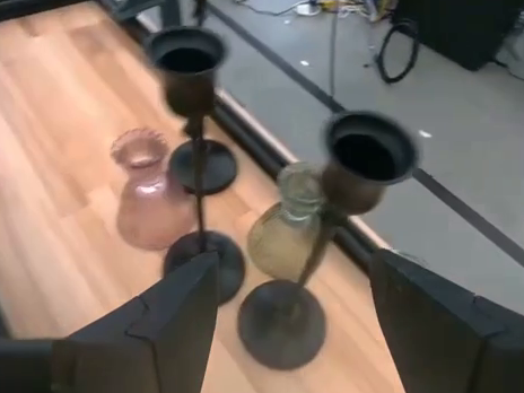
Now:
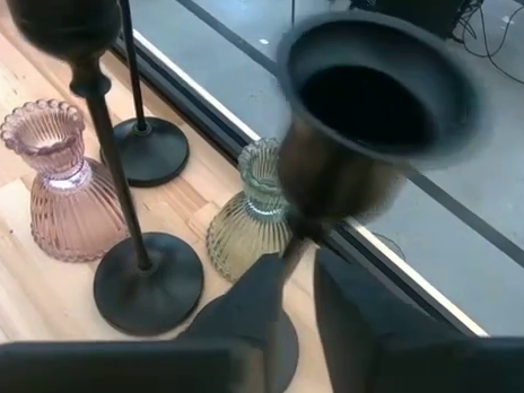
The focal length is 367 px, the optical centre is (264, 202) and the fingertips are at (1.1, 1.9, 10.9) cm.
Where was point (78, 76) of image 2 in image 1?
[189, 128]
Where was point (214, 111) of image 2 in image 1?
[256, 134]
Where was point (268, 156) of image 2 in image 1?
[301, 176]
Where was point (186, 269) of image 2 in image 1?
[233, 260]
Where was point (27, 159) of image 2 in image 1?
[126, 171]
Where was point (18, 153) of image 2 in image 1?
[120, 166]
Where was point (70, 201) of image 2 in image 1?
[150, 203]
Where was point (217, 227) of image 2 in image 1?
[258, 229]
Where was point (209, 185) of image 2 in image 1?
[252, 196]
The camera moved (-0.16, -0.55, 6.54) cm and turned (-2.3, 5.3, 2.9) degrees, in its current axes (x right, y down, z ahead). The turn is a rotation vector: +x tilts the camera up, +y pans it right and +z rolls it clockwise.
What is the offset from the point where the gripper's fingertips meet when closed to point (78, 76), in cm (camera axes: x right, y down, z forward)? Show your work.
Match in image 1: (189, 128)
Lens distortion: small
Corrected for the turn = (189, 128) rotated by (2.3, -5.3, -2.9) degrees = (148, 115)
Disparity in x = 148 - 78 = 70 px
Pixels from centre = 148 - 264 = -116 px
Depth = (focal length * move right - pixels from centre * move ahead) / disparity = (367 * (-0.16) - (-116) * 6.54) / 70 = (-58.72 - (-758.64)) / 70 = 699.92 / 70 = 10.0 cm
Right of the camera = (x - centre x) * depth / focal length = (78 - 264) * 10.0 / 367 = -5.1 cm
Down from the camera = (y - centre y) * depth / focal length = (76 - 202) * 10.0 / 367 = -3.4 cm
Offset = (right, down, depth) - fingertips = (-5.1, -3.4, 10.0) - (1.1, 1.9, 10.9) = (-6.2, -5.3, -0.9) cm
Between the fingers? no
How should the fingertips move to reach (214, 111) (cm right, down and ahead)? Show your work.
Match in image 1: (256, 134)
Lens distortion: small
Corrected for the turn = (256, 134) rotated by (2.3, -5.3, -2.9) degrees = (218, 119)
Disparity in y = 119 - 111 = 8 px, too small to triangulate
Depth by eye: about 31.7 cm
Right of the camera = (x - centre x) * depth / focal length = (214 - 264) * 31.7 / 367 = -4.3 cm
Down from the camera = (y - centre y) * depth / focal length = (111 - 202) * 31.7 / 367 = -7.9 cm
Offset = (right, down, depth) - fingertips = (-4.3, -7.9, 31.7) - (1.1, 1.9, 10.9) = (-5.4, -9.8, 20.8) cm
Between the fingers? no
